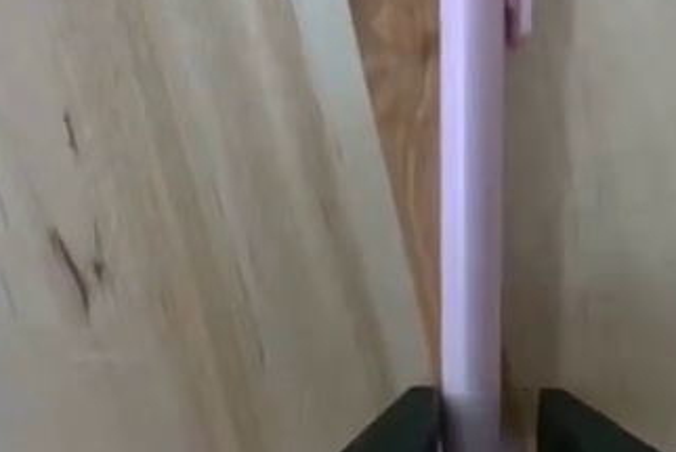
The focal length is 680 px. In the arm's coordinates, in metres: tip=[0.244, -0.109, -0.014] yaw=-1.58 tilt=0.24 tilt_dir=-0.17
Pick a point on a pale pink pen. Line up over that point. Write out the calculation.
Pale pink pen: pixel (473, 236)
Where the gripper would land: (497, 422)
Gap right in the image ≈ -0.004 m
Gap up in the image ≈ 0.030 m
Image right, in the arm's axes = (cos(yaw), sin(yaw)) = (cos(-1.58), sin(-1.58)) = (-0.009, -1.000)
Image up, in the arm's axes = (-sin(yaw), cos(yaw)) = (1.000, -0.009)
Move = gap right · image right + gap up · image up = -0.004 · (-0.009, -1.000) + 0.030 · (1.000, -0.009) = (0.030, 0.004) m
Target = tip + move = (0.244, -0.109) + (0.030, 0.004) = (0.274, -0.105) m
Length of the move = √(0.030² + 0.004²) = 0.030 m
Lined up before moving (within 0.02 m)? 0.030 ≥ 0.02, so no
